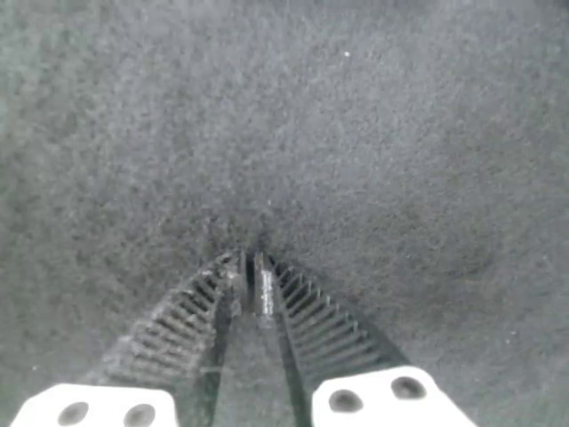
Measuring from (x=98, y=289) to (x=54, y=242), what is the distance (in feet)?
0.060

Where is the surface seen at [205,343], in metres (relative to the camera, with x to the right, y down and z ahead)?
(-0.016, 0.030, 0.090)

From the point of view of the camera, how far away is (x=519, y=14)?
95mm

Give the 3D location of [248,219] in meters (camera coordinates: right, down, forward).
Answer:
(-0.009, 0.003, 0.113)

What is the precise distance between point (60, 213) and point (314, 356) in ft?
0.259

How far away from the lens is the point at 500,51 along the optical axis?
9.8 centimetres

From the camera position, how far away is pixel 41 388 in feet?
0.431

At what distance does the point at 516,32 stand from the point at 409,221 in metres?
0.053

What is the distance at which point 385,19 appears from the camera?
0.095m

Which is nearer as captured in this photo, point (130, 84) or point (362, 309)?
point (130, 84)

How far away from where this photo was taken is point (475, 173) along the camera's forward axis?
0.108 m

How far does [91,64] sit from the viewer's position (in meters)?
0.099

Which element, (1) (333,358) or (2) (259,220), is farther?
(2) (259,220)

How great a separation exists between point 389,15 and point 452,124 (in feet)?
0.102

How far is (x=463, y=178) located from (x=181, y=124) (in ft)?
0.248

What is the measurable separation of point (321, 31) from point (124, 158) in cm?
6.0

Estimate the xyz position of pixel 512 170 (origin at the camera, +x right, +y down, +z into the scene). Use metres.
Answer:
(0.062, -0.010, 0.108)

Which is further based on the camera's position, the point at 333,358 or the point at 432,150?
the point at 432,150

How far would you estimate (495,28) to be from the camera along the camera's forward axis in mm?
96

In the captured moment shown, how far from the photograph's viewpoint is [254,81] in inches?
3.93

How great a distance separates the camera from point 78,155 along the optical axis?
107 mm
